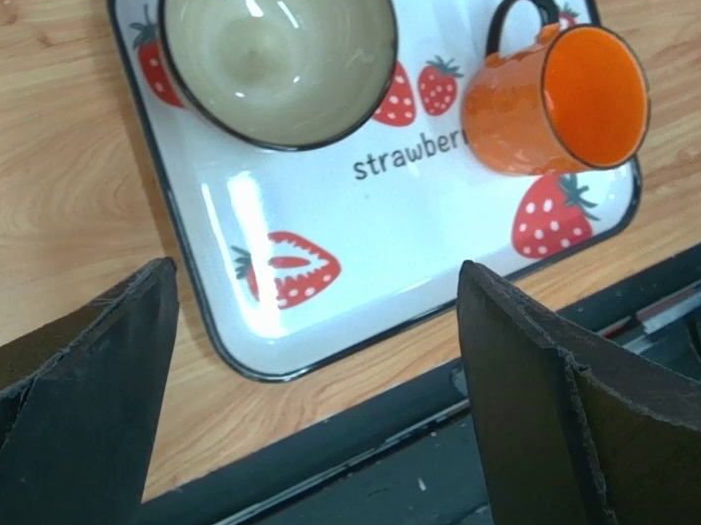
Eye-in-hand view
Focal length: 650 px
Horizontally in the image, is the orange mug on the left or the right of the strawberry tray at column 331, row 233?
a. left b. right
b

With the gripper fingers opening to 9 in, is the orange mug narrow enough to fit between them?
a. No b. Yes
b

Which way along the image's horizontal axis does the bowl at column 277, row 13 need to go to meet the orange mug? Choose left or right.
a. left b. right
b

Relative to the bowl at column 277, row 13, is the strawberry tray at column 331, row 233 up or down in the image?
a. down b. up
a

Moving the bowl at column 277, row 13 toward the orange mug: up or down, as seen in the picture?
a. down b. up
a

